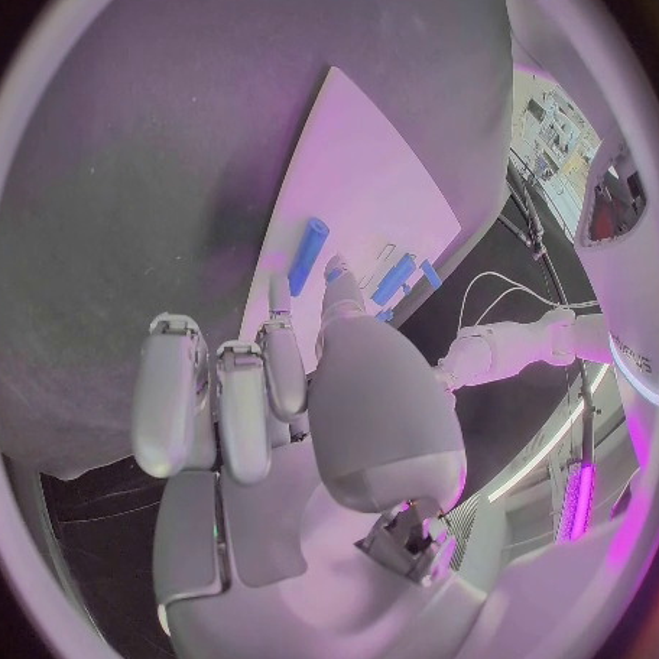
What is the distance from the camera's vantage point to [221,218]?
0.283 ft

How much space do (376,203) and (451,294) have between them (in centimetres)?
74.5

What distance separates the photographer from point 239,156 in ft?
0.225

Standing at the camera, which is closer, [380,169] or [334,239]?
[380,169]

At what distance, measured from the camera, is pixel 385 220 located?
0.167m

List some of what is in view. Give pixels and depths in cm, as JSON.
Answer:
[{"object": "blue peg", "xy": [308, 257], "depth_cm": 12.3}]

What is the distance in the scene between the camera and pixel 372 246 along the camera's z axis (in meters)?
0.185

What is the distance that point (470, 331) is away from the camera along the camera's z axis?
15.99 inches

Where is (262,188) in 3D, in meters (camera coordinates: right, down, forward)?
(-0.035, -0.059, 0.089)

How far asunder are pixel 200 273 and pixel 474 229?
0.584 m

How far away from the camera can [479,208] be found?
0.314 m

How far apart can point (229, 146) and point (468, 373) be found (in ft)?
1.641

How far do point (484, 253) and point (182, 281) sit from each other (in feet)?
2.896

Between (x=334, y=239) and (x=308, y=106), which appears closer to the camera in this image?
(x=308, y=106)

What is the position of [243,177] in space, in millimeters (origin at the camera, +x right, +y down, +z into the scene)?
(-41, -59, 77)

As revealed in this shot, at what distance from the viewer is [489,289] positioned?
620 millimetres

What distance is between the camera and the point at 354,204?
13.1 cm

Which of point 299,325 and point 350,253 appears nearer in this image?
point 350,253
